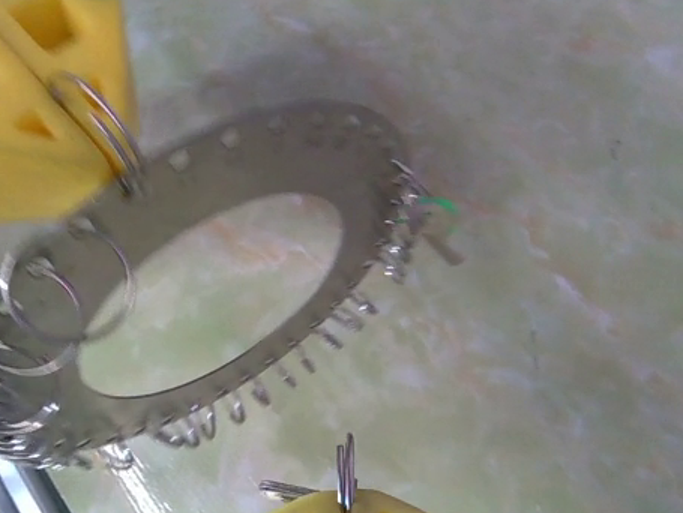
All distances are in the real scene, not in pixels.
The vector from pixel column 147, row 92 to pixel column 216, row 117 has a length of 5.4 centimeters.
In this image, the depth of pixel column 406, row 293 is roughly 29.9 centimeters.
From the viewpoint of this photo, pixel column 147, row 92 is 37.6 centimeters away.
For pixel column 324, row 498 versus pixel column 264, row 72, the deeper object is pixel column 264, row 72.
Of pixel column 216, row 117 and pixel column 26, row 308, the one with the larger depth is pixel column 216, row 117.
